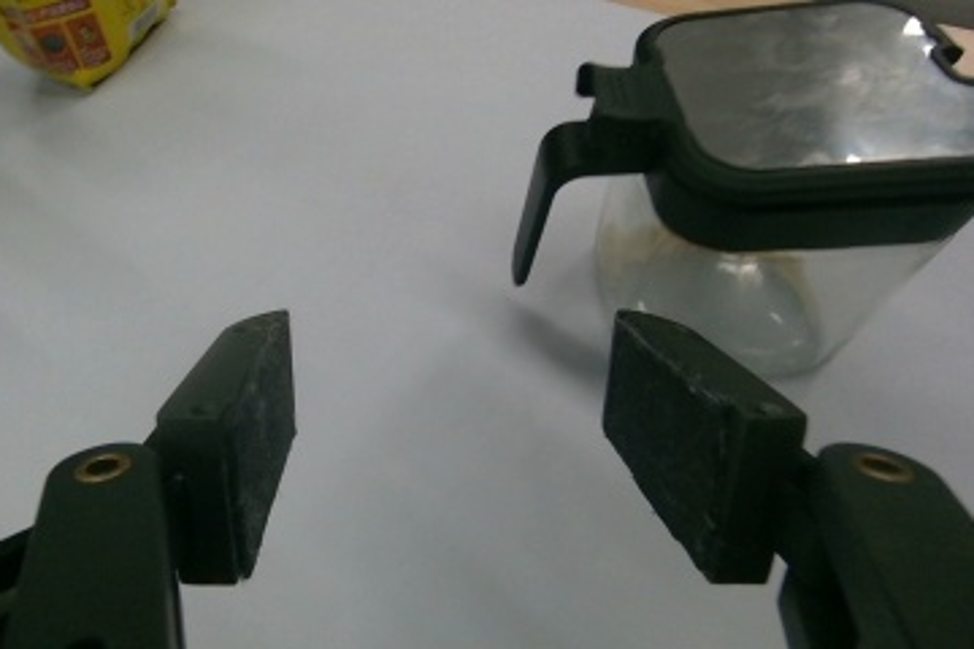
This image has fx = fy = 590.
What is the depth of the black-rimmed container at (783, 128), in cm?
13.5
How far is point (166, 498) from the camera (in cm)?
6.4
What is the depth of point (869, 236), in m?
0.14
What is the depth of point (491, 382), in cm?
20.3
